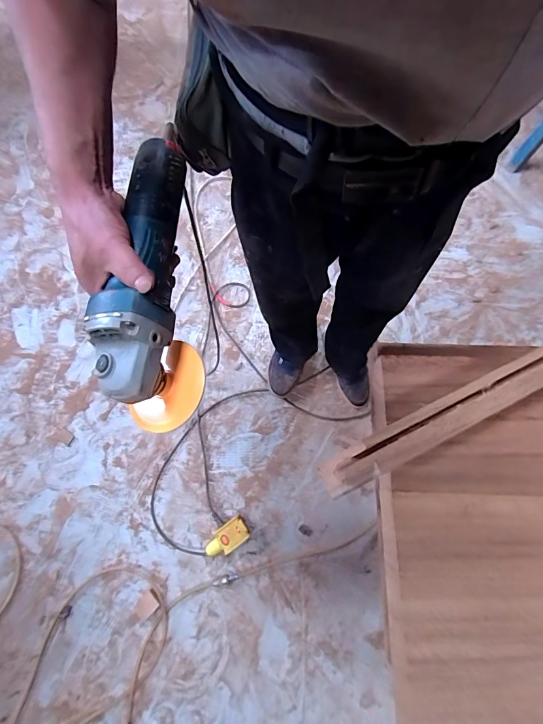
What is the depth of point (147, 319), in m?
0.328
